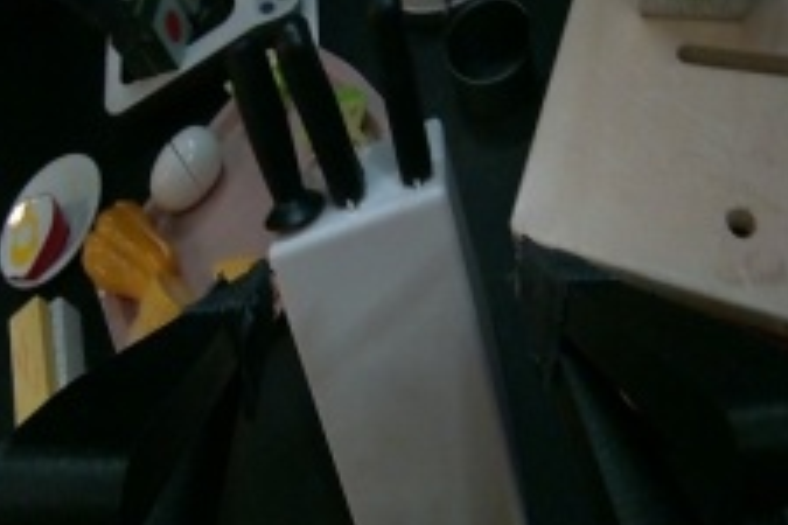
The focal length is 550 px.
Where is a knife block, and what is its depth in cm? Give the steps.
Location: (383, 313)
Endpoints: (306, 377), (487, 334)
Apparent size = √((487 − 306)² + (377 − 334)²) = 186 px
Actual size ≈ 7.4 cm
Depth = focal length × actual size / apparent size = 550 × 7.4 / 186 = 21.9 cm
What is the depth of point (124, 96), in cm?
48.4
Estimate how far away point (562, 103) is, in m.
0.231
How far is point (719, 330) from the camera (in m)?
0.092
